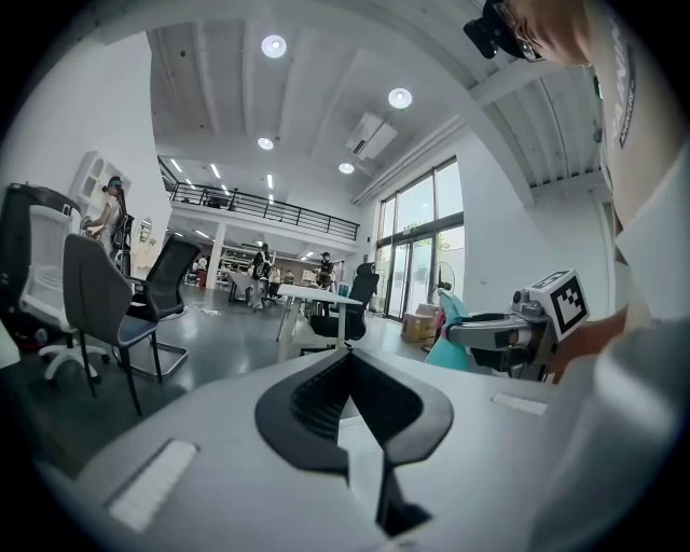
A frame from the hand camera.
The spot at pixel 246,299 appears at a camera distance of 3.59 meters.
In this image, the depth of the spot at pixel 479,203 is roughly 2.56 meters.
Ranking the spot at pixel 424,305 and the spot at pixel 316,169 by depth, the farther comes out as the spot at pixel 316,169.
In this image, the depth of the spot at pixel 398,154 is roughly 4.53 meters.
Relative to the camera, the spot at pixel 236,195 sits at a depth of 5.15 meters.
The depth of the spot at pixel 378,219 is 6.01 meters.
